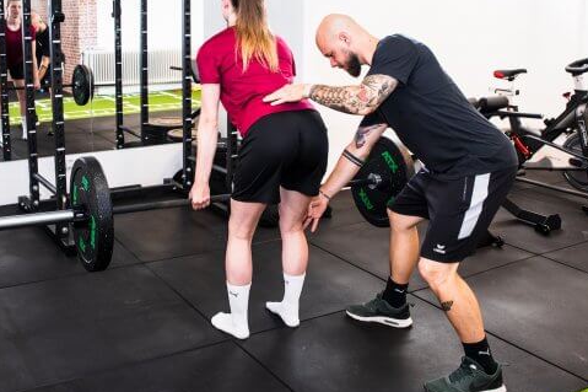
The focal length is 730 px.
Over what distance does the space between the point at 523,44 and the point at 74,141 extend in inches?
132

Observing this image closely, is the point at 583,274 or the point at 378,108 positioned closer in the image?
the point at 378,108

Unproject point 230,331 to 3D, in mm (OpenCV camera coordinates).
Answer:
(-227, 479, 2602)

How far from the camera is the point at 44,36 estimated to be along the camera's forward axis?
13.1 feet

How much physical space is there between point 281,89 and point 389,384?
0.98 meters

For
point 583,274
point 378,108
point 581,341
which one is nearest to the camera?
point 378,108

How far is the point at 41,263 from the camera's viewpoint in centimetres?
330

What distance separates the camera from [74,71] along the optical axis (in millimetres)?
4116

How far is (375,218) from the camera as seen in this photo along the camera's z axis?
2792 millimetres

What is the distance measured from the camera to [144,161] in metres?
4.63

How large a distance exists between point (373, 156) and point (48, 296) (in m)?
1.42

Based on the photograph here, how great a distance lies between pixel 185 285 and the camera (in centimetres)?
308

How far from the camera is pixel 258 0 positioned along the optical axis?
7.34 feet

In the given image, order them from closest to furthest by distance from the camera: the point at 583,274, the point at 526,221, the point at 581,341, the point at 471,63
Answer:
the point at 581,341 < the point at 583,274 < the point at 526,221 < the point at 471,63

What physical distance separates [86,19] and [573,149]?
10.0ft

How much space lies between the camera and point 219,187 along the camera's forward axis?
14.7 feet

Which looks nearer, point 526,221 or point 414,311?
point 414,311

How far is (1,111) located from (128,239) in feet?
3.78

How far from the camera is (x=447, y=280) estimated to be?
6.97ft

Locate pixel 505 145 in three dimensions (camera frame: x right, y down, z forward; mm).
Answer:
(607, -145, 2088)

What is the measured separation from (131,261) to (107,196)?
3.61 feet

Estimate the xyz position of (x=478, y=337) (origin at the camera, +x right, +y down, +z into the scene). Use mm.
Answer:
(544, 416, 2173)

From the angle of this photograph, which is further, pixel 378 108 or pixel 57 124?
pixel 57 124
